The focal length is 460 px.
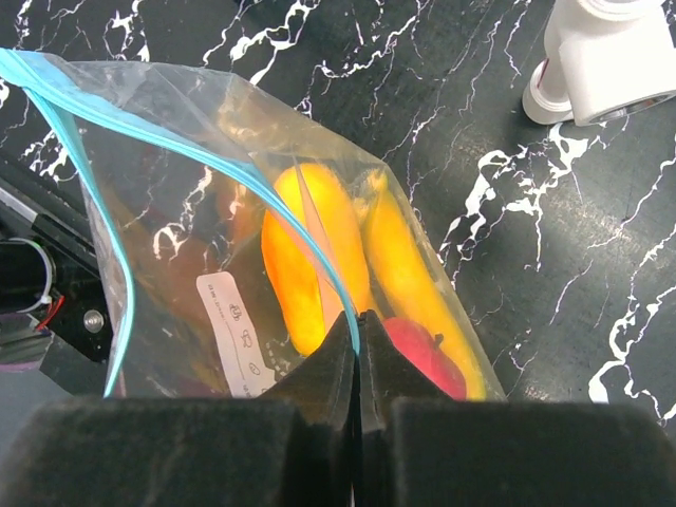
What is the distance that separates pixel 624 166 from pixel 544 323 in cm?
12.1

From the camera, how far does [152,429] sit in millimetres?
34

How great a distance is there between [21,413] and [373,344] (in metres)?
0.475

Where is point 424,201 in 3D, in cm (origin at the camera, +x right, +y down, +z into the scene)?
(6.4, -3.9, 33.7)

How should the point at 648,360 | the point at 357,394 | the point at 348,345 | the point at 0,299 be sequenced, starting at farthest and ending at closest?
the point at 0,299, the point at 648,360, the point at 348,345, the point at 357,394

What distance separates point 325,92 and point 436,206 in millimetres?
122

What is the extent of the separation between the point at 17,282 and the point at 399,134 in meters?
0.323

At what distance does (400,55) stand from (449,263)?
0.157 meters

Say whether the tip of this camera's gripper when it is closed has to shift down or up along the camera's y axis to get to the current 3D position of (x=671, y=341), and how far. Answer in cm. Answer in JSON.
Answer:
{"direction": "down", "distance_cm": 4.0}

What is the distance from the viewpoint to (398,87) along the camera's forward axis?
0.337 metres

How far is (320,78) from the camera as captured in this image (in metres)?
0.352

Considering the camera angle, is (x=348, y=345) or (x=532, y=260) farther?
(x=532, y=260)

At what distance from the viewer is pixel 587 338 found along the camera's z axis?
1.022 feet

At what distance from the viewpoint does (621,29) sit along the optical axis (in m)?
0.152

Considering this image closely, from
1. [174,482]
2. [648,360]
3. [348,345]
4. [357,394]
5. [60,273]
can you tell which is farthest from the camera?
[60,273]

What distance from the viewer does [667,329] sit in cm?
29.8

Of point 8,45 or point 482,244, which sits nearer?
point 482,244

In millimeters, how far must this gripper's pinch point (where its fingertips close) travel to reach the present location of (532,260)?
216

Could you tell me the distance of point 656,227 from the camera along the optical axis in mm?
296

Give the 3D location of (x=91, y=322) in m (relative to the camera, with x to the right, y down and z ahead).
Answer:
(-0.216, 0.061, 0.413)

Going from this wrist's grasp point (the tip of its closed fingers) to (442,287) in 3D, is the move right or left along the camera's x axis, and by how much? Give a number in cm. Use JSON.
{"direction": "right", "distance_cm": 7.0}

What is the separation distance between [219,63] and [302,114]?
83 mm

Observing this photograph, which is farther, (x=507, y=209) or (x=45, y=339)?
(x=45, y=339)

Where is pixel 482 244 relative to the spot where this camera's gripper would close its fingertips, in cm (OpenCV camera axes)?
(9.8, -2.7, 17.8)

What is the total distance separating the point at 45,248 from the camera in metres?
0.412

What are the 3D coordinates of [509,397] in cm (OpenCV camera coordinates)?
(12.6, 10.6, 32.8)

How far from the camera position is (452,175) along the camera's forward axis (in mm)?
330
